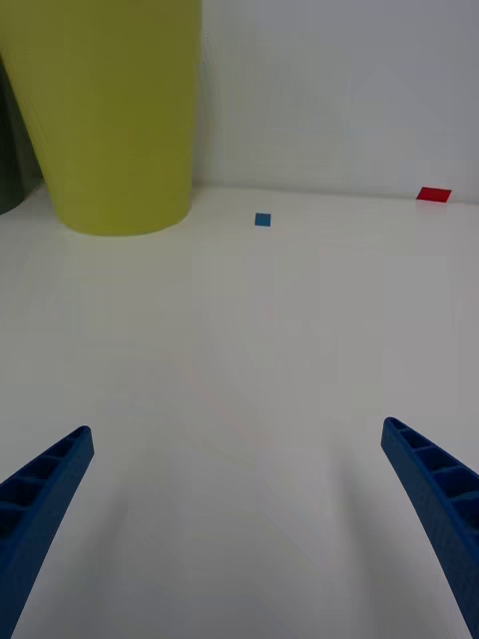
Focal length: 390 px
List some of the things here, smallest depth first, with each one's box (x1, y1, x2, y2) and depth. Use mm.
1. yellow cup: [0, 0, 201, 236], 329 mm
2. blue square: [255, 213, 271, 227], 481 mm
3. red square: [417, 187, 452, 203], 572 mm

